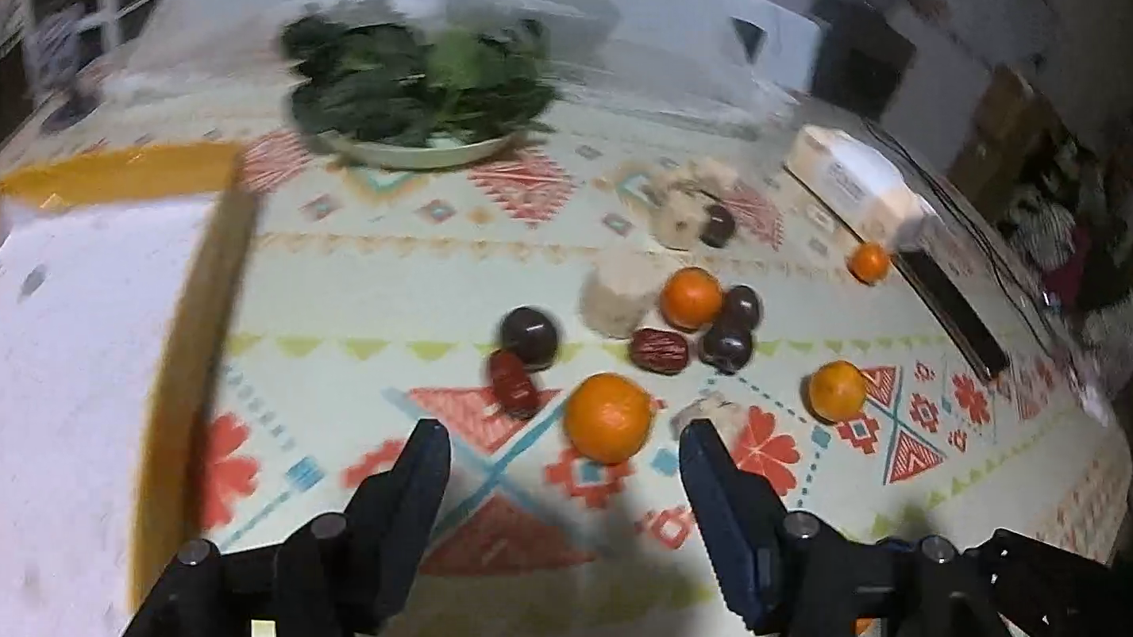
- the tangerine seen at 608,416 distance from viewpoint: 7.0 inches
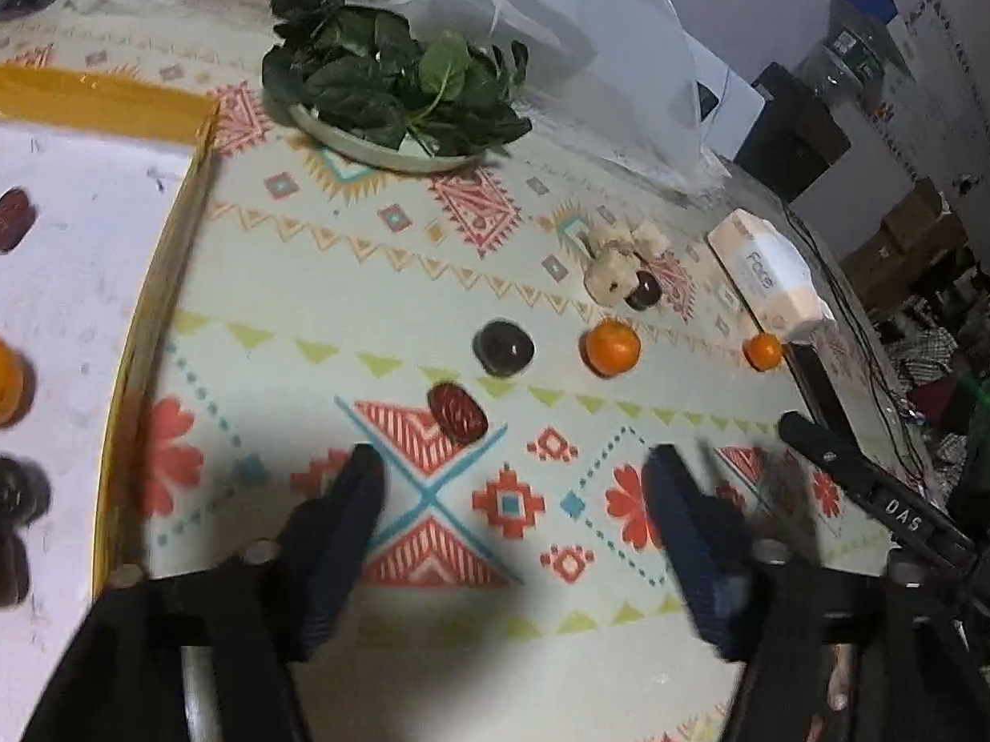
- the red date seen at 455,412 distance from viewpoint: 8.2 inches
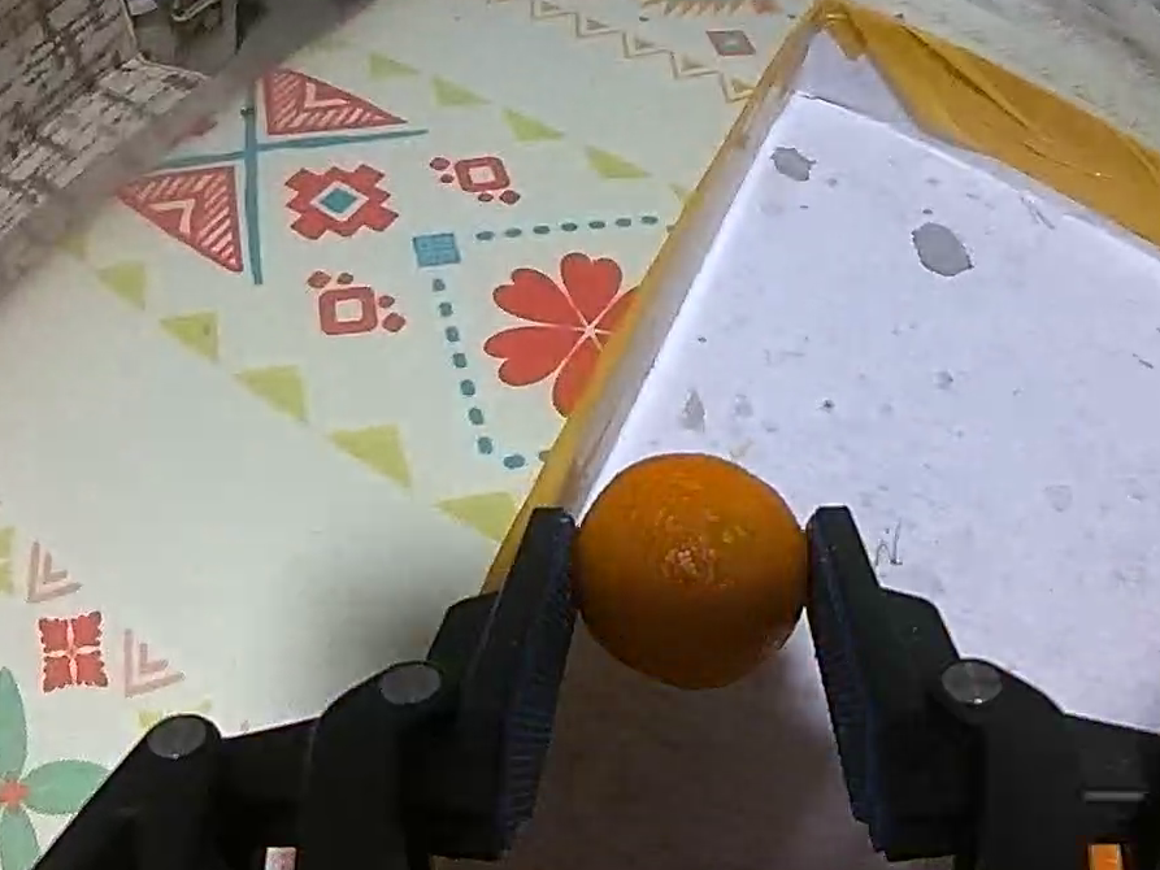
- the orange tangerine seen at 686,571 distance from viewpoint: 4.0 inches
